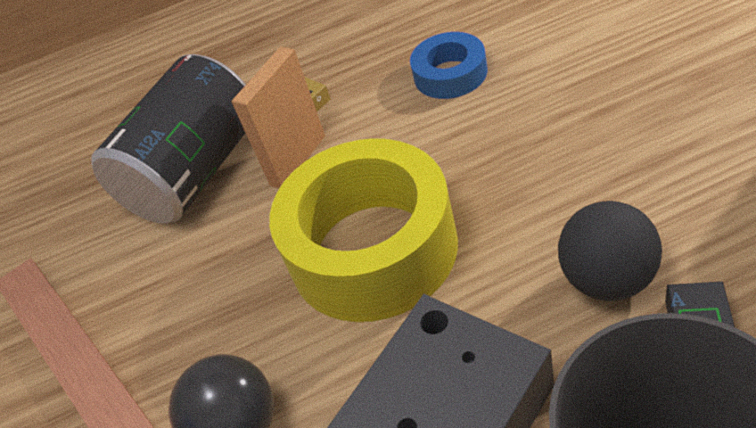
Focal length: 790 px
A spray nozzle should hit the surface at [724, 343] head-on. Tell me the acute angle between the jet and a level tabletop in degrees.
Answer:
approximately 2°
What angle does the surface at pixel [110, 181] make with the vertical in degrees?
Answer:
approximately 0°
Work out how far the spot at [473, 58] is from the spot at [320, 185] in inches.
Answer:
approximately 7 in
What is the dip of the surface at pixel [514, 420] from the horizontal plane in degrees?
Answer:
approximately 89°
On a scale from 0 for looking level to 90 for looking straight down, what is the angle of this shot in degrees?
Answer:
approximately 47°
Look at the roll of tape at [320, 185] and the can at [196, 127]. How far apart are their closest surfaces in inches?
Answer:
approximately 3 in
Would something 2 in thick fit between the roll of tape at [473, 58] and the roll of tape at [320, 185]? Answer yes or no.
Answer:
yes
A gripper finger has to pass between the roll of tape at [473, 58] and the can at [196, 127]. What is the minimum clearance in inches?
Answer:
approximately 5 in
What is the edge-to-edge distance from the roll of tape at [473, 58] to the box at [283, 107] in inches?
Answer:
approximately 3 in
